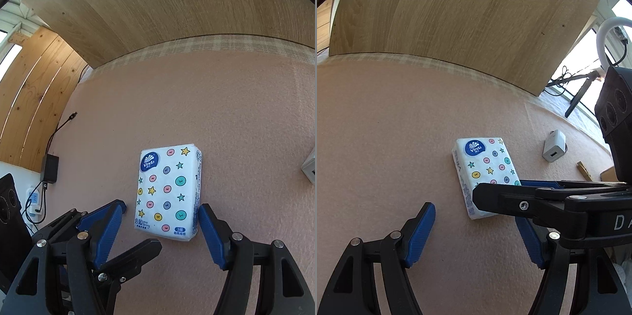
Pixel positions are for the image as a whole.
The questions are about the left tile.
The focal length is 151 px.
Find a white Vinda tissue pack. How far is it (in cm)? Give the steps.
Pixel: (168, 194)
Edge pixels: (164, 237), (174, 145)
Size in pixels = sqrt((174 - 164)**2 + (237 - 145)**2) = 93 px
Actual size ~ 7.4 cm
Distance = focal length * actual size / size in pixels = 151 * 7.4 / 93 = 12.0 cm
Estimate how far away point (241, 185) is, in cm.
11.3
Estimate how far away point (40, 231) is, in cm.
12.3
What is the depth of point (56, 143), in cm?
36.2
